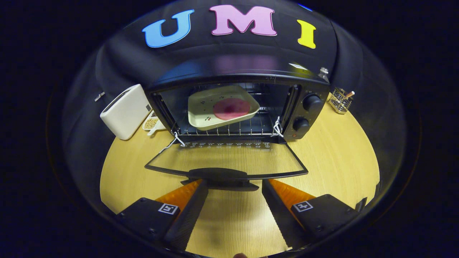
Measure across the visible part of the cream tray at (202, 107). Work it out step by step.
Physical span ≈ 15.9 cm
Edges: (188, 114), (254, 98)
Apparent span = √((254 - 188)² + (114 - 98)²) = 68 px
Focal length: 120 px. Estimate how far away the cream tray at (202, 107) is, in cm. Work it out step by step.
Distance = focal length × physical span / apparent span = 120 × 15.9 / 68 = 28.1 cm
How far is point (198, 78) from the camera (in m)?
0.140
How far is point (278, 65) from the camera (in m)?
0.170
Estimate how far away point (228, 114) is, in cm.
24.5
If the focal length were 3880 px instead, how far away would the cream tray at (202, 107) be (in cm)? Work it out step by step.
Distance = focal length × physical span / apparent span = 3880 × 15.9 / 68 = 907.2 cm
